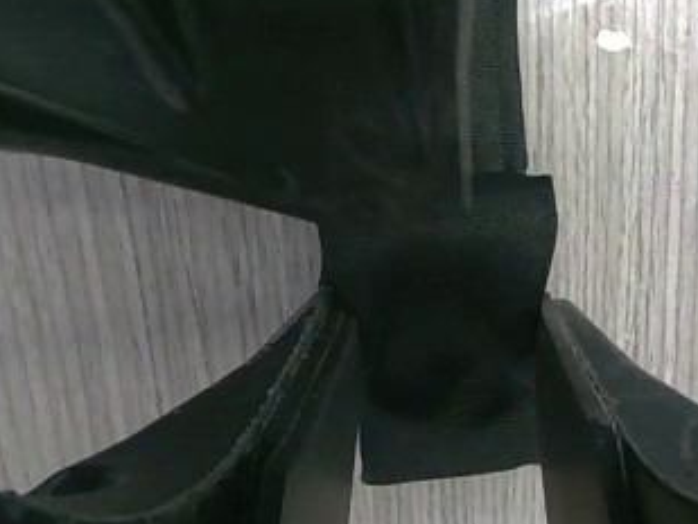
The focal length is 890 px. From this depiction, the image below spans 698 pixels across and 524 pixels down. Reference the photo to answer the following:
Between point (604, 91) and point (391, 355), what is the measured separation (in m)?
0.060

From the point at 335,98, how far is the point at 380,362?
0.230ft

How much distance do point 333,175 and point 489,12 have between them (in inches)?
2.82

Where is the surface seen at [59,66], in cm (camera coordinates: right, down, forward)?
(-2.2, -1.5, 7.0)

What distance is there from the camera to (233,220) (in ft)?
0.545

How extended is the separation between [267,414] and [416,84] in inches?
1.51

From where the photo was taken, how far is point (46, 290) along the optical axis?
0.571 feet

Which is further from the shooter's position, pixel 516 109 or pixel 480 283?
pixel 516 109

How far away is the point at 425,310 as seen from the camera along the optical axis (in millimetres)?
134

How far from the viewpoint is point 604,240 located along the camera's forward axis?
0.531ft

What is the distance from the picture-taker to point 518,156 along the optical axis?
155 millimetres

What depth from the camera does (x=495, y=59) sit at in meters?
0.150

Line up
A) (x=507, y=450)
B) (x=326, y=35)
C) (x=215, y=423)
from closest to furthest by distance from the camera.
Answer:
(x=326, y=35), (x=215, y=423), (x=507, y=450)

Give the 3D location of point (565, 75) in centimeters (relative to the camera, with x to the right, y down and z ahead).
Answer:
(3.8, -3.3, 15.2)

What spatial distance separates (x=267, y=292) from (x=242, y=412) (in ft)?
0.248

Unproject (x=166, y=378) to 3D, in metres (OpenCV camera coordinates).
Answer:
(-0.035, 0.022, 0.178)

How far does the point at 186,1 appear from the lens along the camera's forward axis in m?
0.067

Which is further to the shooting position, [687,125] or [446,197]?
[687,125]

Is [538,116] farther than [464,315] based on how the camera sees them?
Yes

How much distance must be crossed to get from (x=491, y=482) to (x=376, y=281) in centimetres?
6.9

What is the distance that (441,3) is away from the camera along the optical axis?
67 millimetres

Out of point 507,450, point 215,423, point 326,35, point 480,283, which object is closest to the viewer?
point 326,35

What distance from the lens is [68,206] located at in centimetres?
16.8
